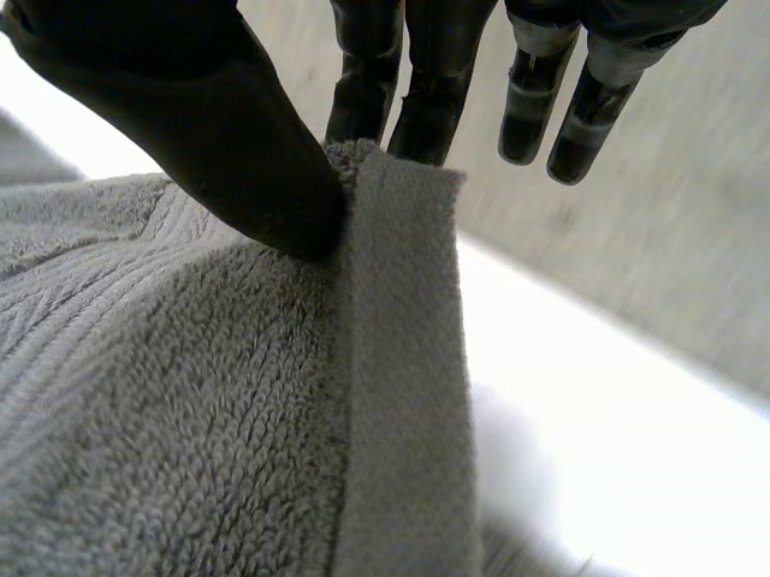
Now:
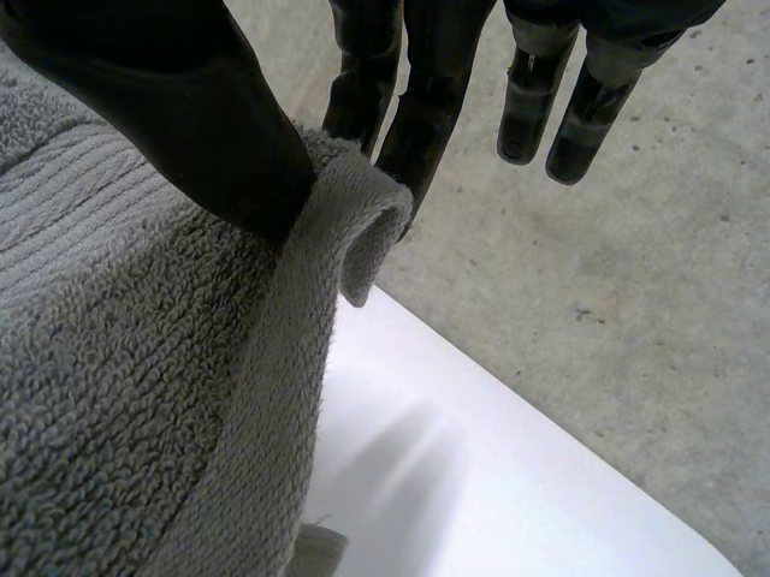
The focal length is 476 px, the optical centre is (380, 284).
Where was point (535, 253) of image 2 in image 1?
[727, 222]
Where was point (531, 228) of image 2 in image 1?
[717, 196]
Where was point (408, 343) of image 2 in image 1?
[589, 338]
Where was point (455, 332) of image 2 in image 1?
[635, 319]
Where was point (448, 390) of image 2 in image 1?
[646, 387]
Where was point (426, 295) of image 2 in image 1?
[596, 283]
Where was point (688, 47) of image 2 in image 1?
out of view
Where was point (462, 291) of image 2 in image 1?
[639, 275]
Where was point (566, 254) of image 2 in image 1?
[769, 219]
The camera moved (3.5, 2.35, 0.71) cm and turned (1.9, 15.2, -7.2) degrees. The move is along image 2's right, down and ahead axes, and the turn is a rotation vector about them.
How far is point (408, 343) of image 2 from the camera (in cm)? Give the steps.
Match in image 1: (589, 338)
Lens distortion: small
Without the rotation = (589, 338) rotated by (-1.9, -15.2, 7.2) degrees = (444, 366)
Parallax in x = 444 - 408 = 36 px
Pixels from centre = 444 - 380 = 64 px
Depth = (focal length * move right - pixels from centre * move ahead) / parallax = (476 * 3.5 - 64 * 0.71) / 36 = (1666 - 45.44) / 36 = 1620.56 / 36 = 45.0 cm
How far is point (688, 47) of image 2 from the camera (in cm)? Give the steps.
Match in image 1: out of view, so can't triangulate
Depth by eye: about 42.6 cm
